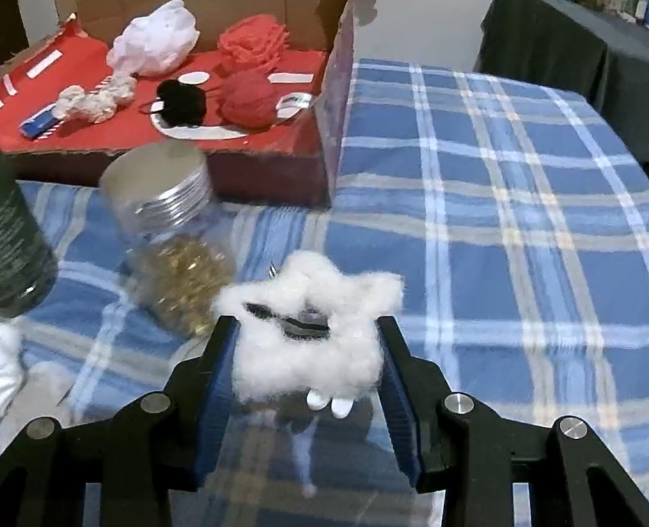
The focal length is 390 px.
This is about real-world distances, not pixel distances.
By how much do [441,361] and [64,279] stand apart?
0.196 metres

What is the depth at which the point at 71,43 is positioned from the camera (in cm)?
35.7

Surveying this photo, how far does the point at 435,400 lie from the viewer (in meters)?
0.082

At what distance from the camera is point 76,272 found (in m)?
0.189

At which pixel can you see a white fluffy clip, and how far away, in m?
[307, 338], 0.123 m

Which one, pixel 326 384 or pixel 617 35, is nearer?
pixel 326 384

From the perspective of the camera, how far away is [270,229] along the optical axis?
8.20 inches

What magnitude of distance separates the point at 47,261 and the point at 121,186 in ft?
0.351

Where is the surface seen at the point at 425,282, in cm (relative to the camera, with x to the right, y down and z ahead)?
(4.9, 1.0, 18.8)

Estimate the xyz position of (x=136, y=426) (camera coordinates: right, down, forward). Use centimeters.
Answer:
(-3.7, 3.3, 6.8)

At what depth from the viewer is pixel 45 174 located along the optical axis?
21.8 cm

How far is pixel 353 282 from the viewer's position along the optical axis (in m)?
0.130

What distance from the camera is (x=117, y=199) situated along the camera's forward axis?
11.6cm

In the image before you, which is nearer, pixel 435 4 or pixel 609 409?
pixel 609 409

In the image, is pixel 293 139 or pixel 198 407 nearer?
pixel 198 407

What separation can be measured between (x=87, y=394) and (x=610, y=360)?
9.54 inches

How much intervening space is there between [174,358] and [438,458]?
12.5cm

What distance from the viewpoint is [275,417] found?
143 mm
